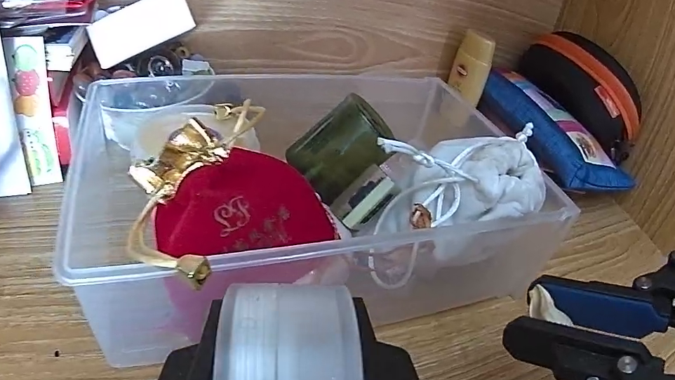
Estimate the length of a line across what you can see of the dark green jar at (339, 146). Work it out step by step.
True size ≈ 3.7 cm
Edges: (318, 122), (364, 174)
Size in the image = √((364 - 318)² + (174 - 122)²) = 69 px
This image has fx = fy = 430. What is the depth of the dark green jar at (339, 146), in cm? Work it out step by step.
Distance from the camera = focal length · true size / size in the image = 430 · 3.7 / 69 = 23.1 cm
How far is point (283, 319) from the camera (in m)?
0.091
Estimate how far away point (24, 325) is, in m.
0.186
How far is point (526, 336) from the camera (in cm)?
12.9
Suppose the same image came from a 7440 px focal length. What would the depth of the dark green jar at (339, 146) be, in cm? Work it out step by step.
Distance from the camera = focal length · true size / size in the image = 7440 · 3.7 / 69 = 399.0 cm
